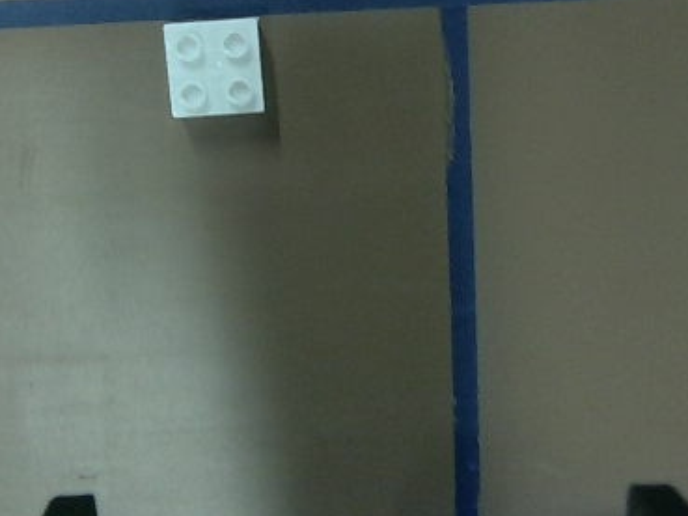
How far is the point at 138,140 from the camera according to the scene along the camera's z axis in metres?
0.312

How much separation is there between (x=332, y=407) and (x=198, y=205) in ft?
0.313

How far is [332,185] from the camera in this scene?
1.057ft

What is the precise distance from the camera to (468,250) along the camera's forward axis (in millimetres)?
333

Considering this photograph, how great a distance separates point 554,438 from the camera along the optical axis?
35.4cm

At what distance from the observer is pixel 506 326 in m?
0.341

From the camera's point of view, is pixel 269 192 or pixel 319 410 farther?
pixel 319 410

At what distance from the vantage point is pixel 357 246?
32.9 cm

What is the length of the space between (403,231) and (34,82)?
0.147 metres

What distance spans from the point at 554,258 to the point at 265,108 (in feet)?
0.406

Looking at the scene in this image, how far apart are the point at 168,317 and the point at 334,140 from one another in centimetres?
9.3

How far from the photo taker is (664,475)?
0.361 m

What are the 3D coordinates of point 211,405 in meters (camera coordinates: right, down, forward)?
(-0.052, 0.057, 0.340)

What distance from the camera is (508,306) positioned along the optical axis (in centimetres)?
33.9

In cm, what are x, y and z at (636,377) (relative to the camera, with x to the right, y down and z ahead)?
(11.4, 4.6, 35.1)

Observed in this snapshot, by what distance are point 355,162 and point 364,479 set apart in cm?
12.7

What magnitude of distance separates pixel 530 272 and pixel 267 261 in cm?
10.1

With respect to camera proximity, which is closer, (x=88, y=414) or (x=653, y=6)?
(x=653, y=6)

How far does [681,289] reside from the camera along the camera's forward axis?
0.343 metres

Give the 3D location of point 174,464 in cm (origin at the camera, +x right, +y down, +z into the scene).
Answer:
(-6.7, 8.2, 34.5)
